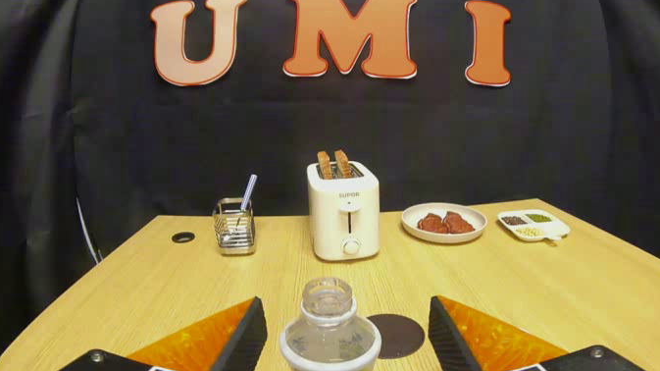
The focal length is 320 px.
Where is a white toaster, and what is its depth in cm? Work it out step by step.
Pixel: (343, 225)
Endpoints: (310, 212), (378, 209)
Size in pixels = √((378 − 310)² + (212 − 209)²) = 68 px
Physical size ≈ 10.7 cm
Depth = focal length × physical size ÷ size in pixels = 320 × 10.7 ÷ 68 = 50.4 cm
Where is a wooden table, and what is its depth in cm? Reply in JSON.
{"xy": [586, 287], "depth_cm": 38.1}
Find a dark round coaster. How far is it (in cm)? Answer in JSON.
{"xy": [398, 336], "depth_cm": 34.5}
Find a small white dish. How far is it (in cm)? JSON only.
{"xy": [532, 227], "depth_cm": 61.0}
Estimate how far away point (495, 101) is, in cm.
81.9
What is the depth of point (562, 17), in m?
0.797
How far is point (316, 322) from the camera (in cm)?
14.4
